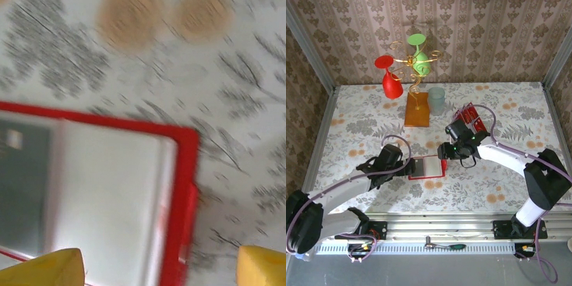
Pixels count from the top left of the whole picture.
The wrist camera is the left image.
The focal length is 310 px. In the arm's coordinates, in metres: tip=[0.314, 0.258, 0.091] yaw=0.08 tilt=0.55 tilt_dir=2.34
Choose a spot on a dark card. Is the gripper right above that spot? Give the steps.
Dark card: at (14, 182)
Spot straight below the gripper: (210, 208)
Offset right in the picture: about -0.134 m
Offset up in the picture: about 0.011 m
Picture right, in the arm's axes = (cos(yaw), sin(yaw)) = (cos(0.08), sin(0.08)) = (0.997, 0.080)
Picture up, in the arm's axes = (-sin(yaw), cos(yaw)) = (-0.080, 0.997)
Move = offset right * picture right + offset up * picture up = -0.134 * (0.997, 0.080) + 0.011 * (-0.080, 0.997) = (-0.134, 0.000) m
Target = tip + move = (0.314, 0.258) + (-0.134, 0.000) = (0.180, 0.258) m
Distance to move = sqrt((-0.134)^2 + 0.000^2) = 0.134 m
Lined up (within 0.02 m)? 0.134 >= 0.02, so no
